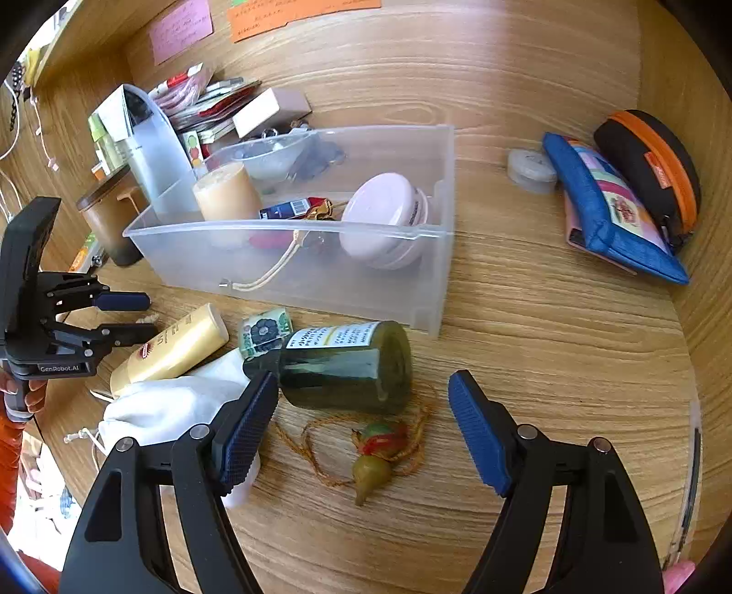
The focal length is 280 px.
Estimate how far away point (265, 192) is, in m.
0.309
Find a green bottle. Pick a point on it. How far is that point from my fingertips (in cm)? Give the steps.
Where the fingertips would meet: pixel (363, 381), depth ≈ 12.9 cm
Green bottle: pixel (348, 366), depth ≈ 10.8 cm
Ahead = object depth - fingertip depth = 10.8 - 12.9 = -2.1 cm
Right of the fingertips ≈ -0.6 cm
Down from the fingertips ≈ -1.2 cm
Straight-line distance = √(ahead² + right² + down²) = √((-2.1)² + (-0.6)² + (-1.2)²) = 2.5 cm
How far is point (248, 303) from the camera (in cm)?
20.1
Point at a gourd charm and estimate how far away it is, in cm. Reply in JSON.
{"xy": [373, 462], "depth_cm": 10.8}
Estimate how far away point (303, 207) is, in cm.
23.7
